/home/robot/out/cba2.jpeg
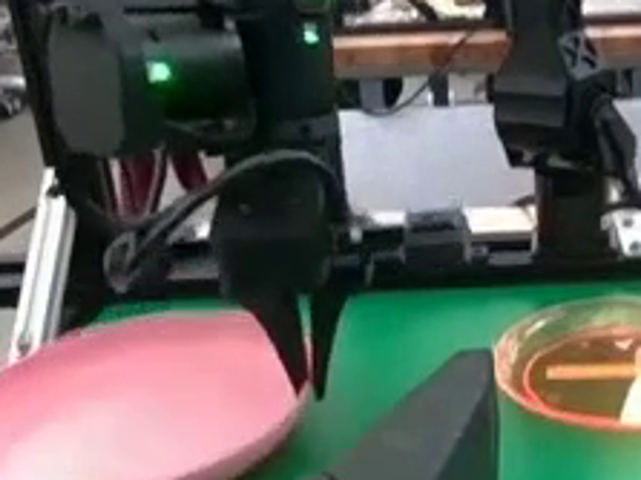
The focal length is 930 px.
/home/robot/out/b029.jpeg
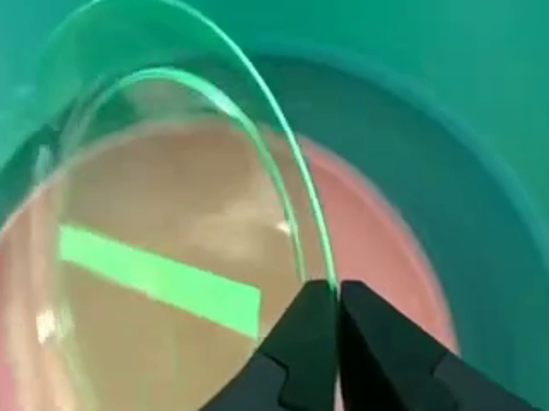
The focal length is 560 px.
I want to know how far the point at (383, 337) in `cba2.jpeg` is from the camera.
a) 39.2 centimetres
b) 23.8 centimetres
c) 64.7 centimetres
c
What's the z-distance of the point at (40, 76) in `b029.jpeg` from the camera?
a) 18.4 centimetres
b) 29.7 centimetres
b
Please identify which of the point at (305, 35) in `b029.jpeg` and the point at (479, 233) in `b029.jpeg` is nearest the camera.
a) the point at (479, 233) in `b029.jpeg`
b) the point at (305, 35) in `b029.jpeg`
a
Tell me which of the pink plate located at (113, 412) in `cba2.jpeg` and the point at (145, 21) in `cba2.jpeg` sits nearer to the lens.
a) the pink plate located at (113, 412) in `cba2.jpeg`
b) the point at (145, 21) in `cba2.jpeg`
b
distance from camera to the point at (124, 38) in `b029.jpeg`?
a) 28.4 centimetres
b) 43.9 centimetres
a
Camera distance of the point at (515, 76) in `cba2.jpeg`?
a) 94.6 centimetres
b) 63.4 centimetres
b
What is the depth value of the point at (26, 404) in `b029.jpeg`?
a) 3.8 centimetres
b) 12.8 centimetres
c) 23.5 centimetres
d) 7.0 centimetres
c
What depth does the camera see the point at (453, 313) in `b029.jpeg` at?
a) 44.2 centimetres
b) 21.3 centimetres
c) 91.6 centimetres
b
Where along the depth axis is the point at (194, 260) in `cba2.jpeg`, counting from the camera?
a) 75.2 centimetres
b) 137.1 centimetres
a
